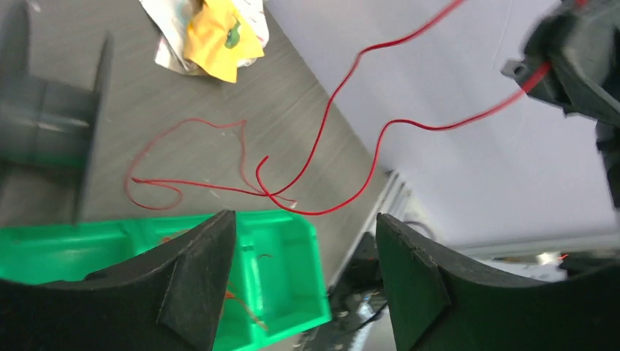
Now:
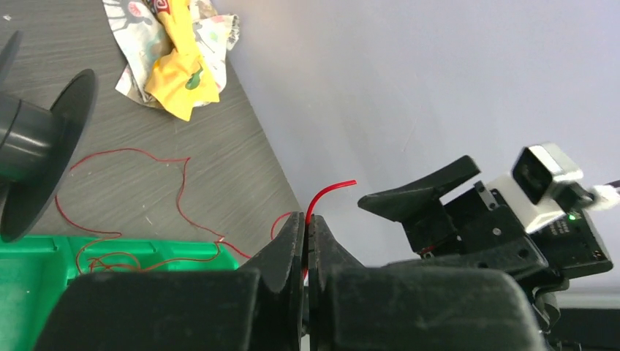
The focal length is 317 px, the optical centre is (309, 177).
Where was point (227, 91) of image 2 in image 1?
[272, 45]
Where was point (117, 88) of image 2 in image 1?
[157, 62]
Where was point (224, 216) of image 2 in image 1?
[292, 179]
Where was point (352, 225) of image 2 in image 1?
[436, 170]
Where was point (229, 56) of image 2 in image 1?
[267, 5]
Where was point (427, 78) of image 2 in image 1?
out of view
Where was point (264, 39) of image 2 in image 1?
out of view
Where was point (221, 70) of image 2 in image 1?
[261, 22]
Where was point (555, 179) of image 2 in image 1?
out of view
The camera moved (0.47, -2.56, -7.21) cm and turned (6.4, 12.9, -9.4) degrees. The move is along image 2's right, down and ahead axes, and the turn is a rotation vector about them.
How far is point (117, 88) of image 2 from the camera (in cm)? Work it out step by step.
Match in image 1: (157, 62)
Lens distortion: small
With the camera's turn undone = (157, 62) rotated by (-6.4, -12.9, 9.4) degrees = (88, 56)
Parallax in y = 56 - 88 = -32 px
Pixels from centre = 56 - 177 = -121 px
Depth = (focal length * move down - pixels from centre * move ahead) / parallax = (317 * (-2.56) - (-121) * (-7.21)) / (-32) = (-811.52 - 872.41) / (-32) = -1683.93 / (-32) = 52.6 cm
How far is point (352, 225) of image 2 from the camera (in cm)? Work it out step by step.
Match in image 1: (436, 170)
Lens distortion: small
With the camera's turn undone = (436, 170) rotated by (-6.4, -12.9, 9.4) degrees = (356, 219)
Parallax in y = 219 - 225 = -6 px, too small to triangulate
Estimated depth: about 88.0 cm
